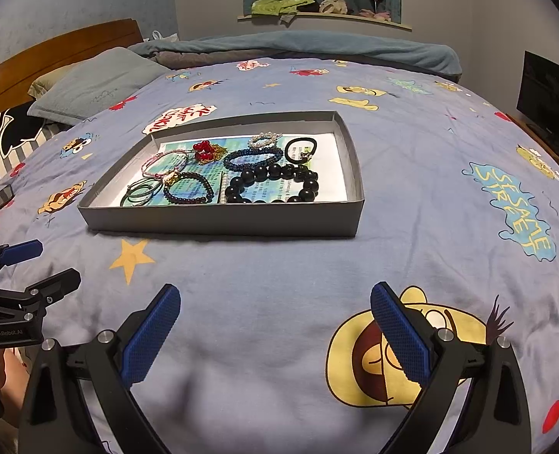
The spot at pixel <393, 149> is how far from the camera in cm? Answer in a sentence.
The spot at pixel <393, 149> sits 27.3 cm from the camera.
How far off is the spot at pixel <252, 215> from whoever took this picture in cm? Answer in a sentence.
In this image, the depth of the spot at pixel <252, 215> is roughly 17.0 cm.
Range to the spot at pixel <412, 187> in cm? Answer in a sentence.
The scene depth at the spot at pixel <412, 187> is 21.7 cm.
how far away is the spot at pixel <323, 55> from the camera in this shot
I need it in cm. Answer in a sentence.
The spot at pixel <323, 55> appears at a camera distance of 90.4 cm.
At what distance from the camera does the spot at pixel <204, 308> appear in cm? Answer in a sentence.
From the lens, the spot at pixel <204, 308> is about 15.7 cm away.
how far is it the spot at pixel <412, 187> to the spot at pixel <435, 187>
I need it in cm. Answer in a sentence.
The distance separating the spot at pixel <412, 187> and the spot at pixel <435, 187> is roughly 3.2 cm.
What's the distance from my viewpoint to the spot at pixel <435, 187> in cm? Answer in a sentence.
From where the picture was taken, the spot at pixel <435, 187> is about 21.5 cm away.
